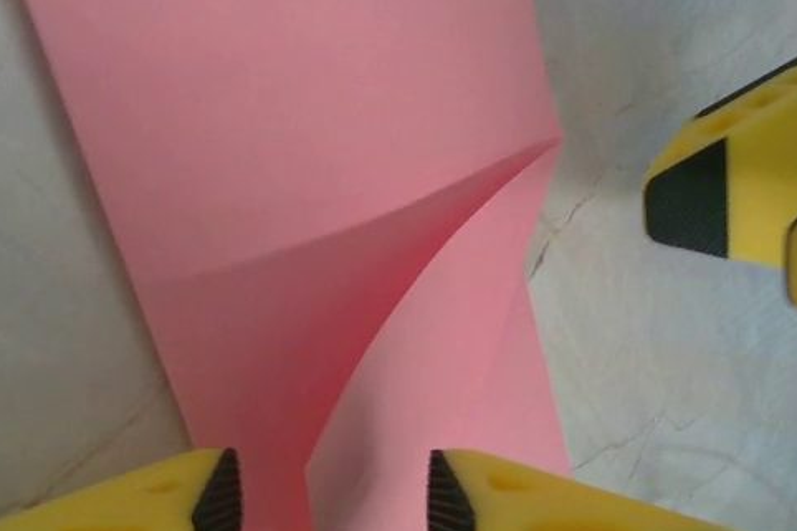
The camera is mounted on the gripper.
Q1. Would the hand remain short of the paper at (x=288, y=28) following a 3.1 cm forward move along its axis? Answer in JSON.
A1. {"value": true}

